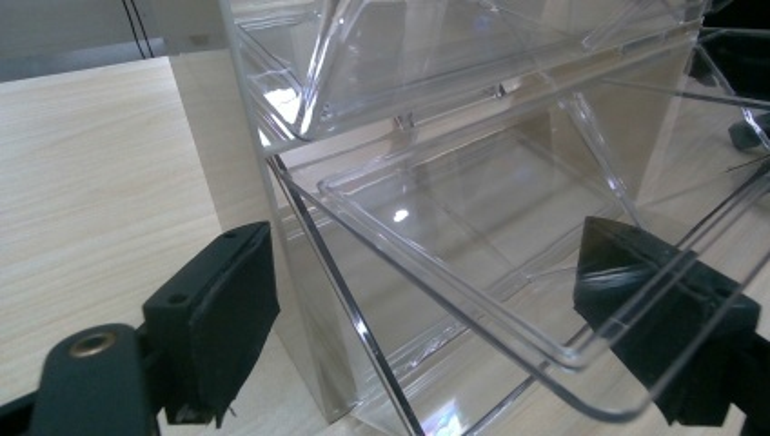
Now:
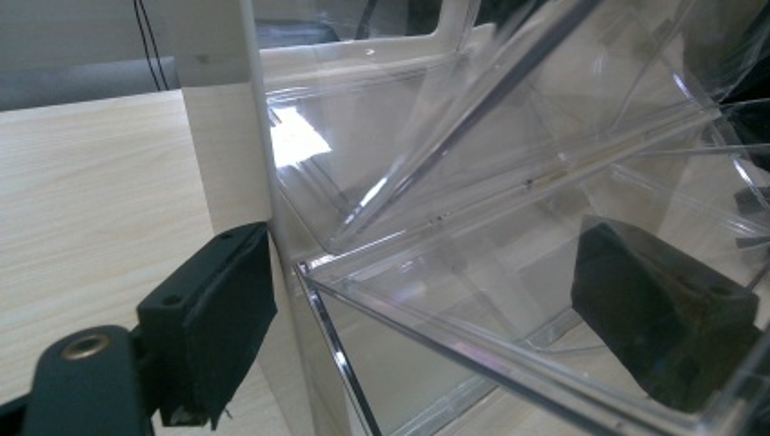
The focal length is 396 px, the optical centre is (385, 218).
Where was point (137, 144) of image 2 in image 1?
[127, 109]
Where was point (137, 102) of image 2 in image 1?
[124, 70]
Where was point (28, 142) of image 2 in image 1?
[19, 112]
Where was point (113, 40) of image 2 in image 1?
[99, 23]
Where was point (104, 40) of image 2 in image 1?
[90, 23]
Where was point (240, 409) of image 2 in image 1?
hidden
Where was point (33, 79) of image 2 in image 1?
[22, 67]
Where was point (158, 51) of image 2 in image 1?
[146, 32]
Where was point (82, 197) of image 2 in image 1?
[77, 159]
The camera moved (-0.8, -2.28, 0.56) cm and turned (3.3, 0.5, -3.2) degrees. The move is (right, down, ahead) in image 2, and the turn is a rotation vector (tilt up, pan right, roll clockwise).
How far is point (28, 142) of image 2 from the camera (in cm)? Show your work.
Match in image 1: (19, 112)
Lens distortion: small
With the camera's turn undone = (19, 112) rotated by (-3.3, -0.5, 3.2) degrees = (24, 115)
Disparity in y = 115 − 142 = -27 px
Pixels from centre = 115 − 218 = -103 px
Depth = (focal length × move down − pixels from centre × move ahead) / disparity = (396 × (-2.28) − (-103) × 0.56) / (-27) = (-902.88 − (-57.68)) / (-27) = -845.2 / (-27) = 31.3 cm
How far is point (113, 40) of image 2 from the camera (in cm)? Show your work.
Match in image 1: (99, 23)
Lens distortion: small
With the camera's turn undone = (99, 23) rotated by (-3.3, -0.5, 3.2) degrees = (112, 34)
Disparity in y = 34 − 40 = -6 px, too small to triangulate
Estimated depth ≈ 122.4 cm
